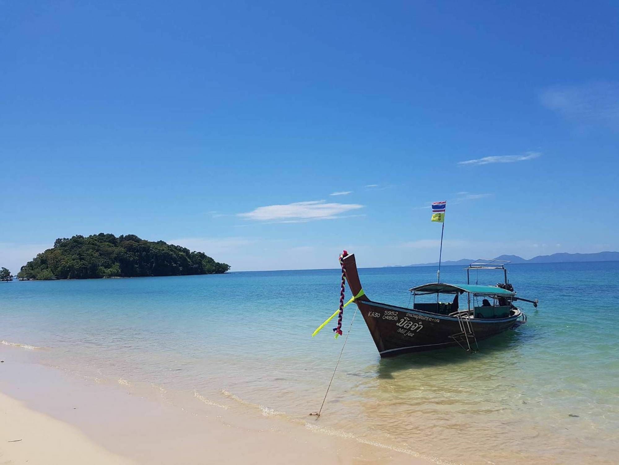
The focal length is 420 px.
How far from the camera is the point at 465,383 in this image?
10.3 meters

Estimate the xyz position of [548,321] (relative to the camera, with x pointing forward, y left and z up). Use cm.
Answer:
(2062, -1171, -433)

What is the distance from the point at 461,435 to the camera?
7121mm

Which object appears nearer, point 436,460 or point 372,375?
point 436,460

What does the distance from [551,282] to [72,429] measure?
5744 centimetres

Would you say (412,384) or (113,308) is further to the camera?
(113,308)

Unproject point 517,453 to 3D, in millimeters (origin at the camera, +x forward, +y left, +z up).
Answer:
(6496, -3216, -3417)

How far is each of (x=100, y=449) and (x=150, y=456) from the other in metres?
0.88

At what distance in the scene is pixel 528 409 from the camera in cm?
841

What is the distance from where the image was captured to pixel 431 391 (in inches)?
377

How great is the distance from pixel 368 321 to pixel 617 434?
20.0 feet

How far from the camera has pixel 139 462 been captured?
5996mm

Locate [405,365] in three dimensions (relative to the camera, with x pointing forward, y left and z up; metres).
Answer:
(11.96, -2.74, -3.78)

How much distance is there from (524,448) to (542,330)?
516 inches

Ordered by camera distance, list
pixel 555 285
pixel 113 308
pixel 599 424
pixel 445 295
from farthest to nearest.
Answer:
pixel 555 285 > pixel 445 295 > pixel 113 308 > pixel 599 424

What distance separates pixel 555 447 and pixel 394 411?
2780 mm

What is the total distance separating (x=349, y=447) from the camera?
666cm

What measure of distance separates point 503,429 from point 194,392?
6.49 m

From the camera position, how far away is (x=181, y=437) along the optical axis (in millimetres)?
6945

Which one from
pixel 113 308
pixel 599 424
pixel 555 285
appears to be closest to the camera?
pixel 599 424

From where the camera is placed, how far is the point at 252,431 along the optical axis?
7.26 m

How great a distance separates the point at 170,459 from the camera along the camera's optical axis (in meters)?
6.11
